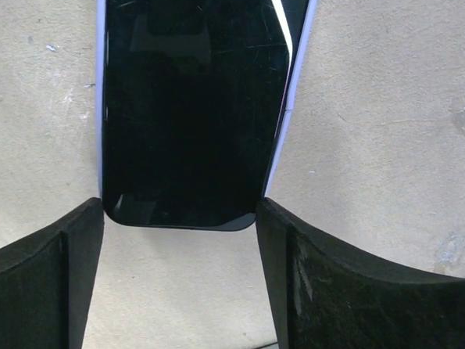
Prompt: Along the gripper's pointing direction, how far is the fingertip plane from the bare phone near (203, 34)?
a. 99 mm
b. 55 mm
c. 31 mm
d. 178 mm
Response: c

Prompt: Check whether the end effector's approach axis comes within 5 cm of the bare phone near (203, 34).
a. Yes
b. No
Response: b

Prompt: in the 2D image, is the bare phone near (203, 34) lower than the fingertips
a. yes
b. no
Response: b

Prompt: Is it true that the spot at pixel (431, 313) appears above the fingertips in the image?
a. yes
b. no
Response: b

